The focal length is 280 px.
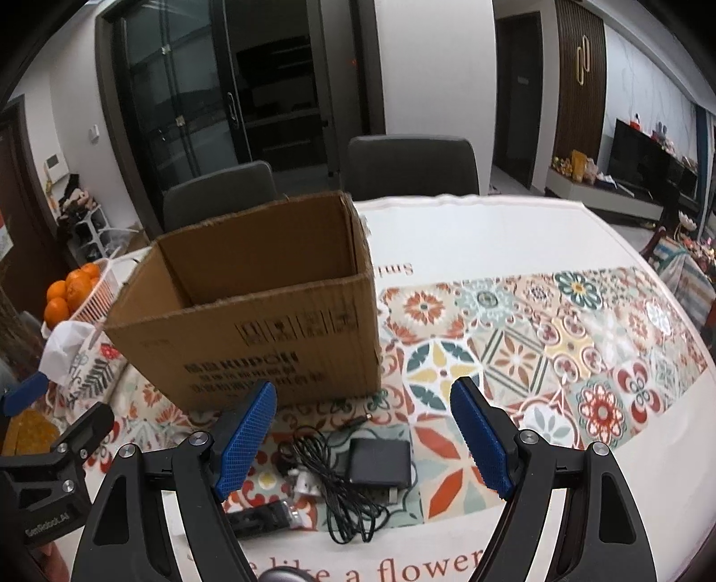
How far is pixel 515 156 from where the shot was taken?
2.481 metres

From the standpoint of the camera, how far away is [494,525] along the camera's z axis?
160mm

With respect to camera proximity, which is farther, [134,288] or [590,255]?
[590,255]

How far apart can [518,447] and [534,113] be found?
10.454ft

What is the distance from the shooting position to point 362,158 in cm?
67.5

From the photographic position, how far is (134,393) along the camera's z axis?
0.275 m

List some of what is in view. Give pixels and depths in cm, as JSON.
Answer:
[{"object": "patterned cloth", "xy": [560, 340], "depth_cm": 28.2}]

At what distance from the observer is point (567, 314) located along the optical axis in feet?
1.013

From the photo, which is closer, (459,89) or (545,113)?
(459,89)

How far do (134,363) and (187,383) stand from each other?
0.056 metres

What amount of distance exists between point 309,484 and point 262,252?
9.37 inches

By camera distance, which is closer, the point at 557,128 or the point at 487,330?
the point at 487,330

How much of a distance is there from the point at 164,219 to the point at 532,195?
2917mm

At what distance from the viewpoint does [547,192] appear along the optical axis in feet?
6.697

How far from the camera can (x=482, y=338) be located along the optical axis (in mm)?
301

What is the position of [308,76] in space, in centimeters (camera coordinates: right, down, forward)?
(-60.2, -263.1, 226.1)

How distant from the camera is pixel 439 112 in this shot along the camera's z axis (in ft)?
3.464

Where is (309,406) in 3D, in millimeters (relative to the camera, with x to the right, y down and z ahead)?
(-53, 98, 263)
